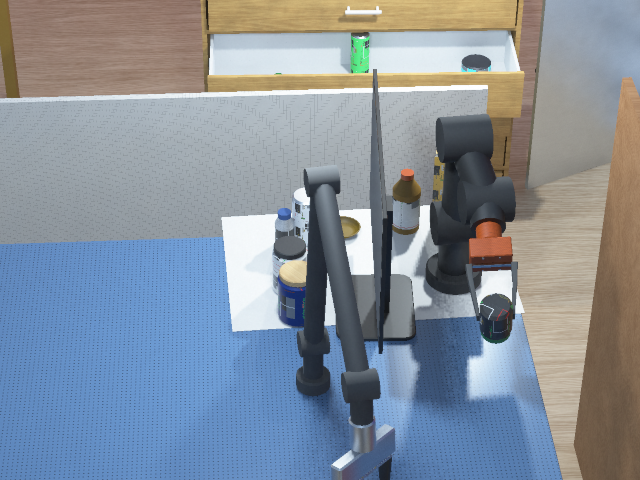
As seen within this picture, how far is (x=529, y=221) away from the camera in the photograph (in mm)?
5038

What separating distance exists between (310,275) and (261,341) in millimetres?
389

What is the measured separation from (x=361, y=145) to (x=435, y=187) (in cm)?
38.2

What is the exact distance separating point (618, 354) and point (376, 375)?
1092 millimetres

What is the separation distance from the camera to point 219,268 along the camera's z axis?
12.077ft

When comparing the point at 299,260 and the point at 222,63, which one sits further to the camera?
the point at 222,63

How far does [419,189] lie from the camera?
373.7 centimetres

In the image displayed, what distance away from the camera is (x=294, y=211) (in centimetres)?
370.1

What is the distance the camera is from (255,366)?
11.210ft

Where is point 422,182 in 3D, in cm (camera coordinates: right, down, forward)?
(25.7, -14.4, 413.6)

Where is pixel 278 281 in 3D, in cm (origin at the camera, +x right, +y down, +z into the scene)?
(-8.7, 8.7, 347.7)

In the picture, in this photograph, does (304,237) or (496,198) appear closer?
(496,198)

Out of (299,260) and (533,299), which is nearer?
(299,260)

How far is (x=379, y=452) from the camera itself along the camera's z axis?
2.901 m

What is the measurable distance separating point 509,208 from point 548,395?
1149 mm

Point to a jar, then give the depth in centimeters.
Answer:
(496, 318), 320.2 centimeters

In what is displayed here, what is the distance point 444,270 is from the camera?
360.6 centimetres

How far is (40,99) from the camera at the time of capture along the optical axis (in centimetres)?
393.6
